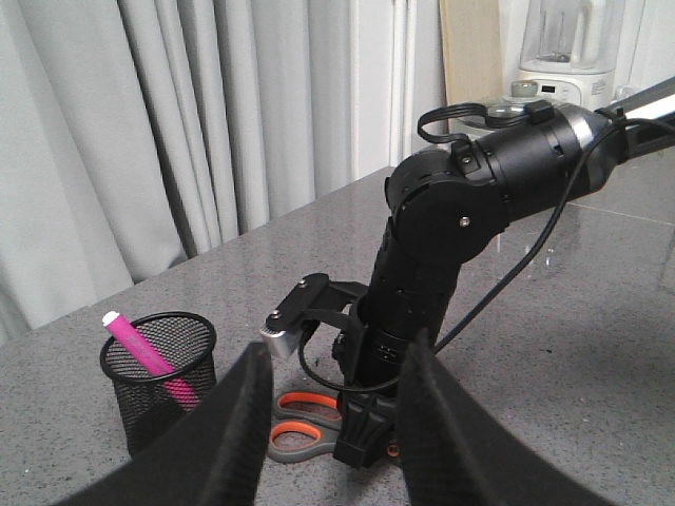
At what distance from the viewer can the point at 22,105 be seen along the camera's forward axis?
1.710 feet

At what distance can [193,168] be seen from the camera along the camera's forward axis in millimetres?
738

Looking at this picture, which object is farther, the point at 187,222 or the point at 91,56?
the point at 187,222

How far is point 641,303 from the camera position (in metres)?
0.628

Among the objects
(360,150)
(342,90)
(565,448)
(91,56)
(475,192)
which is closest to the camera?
(475,192)

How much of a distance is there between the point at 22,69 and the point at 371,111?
645 millimetres

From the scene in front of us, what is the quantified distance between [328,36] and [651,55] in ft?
2.420

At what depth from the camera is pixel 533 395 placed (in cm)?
49.4

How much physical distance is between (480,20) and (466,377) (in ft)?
3.188

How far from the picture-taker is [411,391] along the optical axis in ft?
0.344

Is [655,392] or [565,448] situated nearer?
[565,448]

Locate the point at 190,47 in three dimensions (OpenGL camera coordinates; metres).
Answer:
(-0.201, 0.250, -0.710)

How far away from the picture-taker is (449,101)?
45.08 inches

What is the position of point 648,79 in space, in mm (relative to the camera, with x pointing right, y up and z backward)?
(683, 337, -1158)

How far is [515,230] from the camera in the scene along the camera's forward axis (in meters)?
0.809

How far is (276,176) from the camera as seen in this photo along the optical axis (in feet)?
2.970

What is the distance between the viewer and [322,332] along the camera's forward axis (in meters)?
0.589

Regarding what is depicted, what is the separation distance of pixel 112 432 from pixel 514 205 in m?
0.391

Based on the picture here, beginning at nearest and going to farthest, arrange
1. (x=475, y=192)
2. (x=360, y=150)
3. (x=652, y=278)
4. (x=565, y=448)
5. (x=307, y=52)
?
(x=475, y=192) → (x=565, y=448) → (x=652, y=278) → (x=307, y=52) → (x=360, y=150)

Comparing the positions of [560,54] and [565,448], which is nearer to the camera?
[565,448]

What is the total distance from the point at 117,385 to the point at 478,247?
0.283 metres

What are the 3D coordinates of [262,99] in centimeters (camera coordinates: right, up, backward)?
(-12.2, 21.2, -83.2)

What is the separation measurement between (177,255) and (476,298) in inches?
17.27
